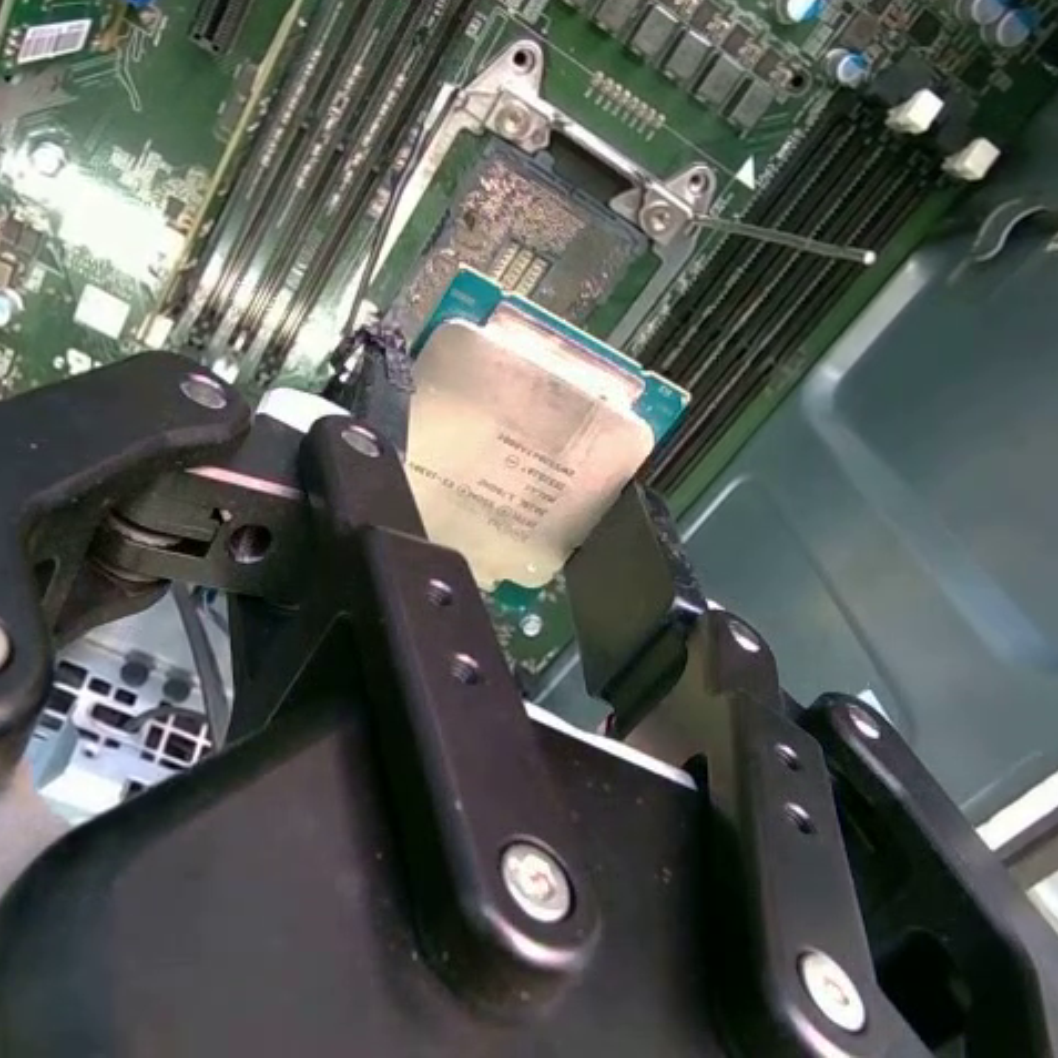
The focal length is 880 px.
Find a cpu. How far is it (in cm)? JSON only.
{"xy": [524, 444], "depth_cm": 15.0}
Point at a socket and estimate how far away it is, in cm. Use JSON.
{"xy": [546, 211], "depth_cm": 23.5}
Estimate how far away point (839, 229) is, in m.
0.237
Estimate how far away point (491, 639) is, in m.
0.087
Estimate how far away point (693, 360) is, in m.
0.256
